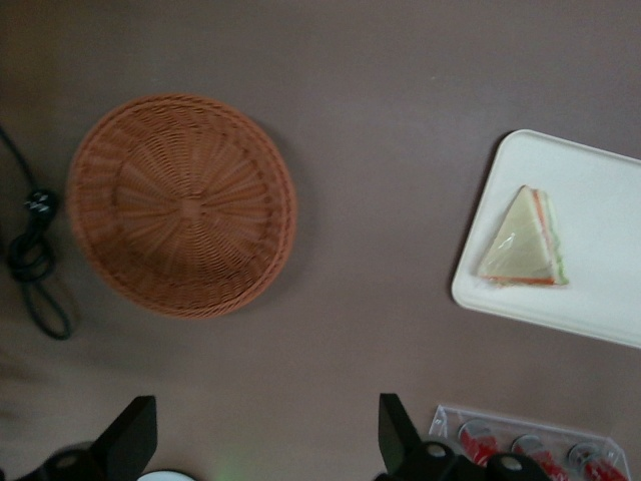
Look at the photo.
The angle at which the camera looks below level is 78 deg.
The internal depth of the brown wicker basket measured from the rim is 1.9 inches.
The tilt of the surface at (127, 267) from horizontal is 56 deg.
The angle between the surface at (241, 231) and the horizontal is 5 deg.
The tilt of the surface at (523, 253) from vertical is 90 deg.
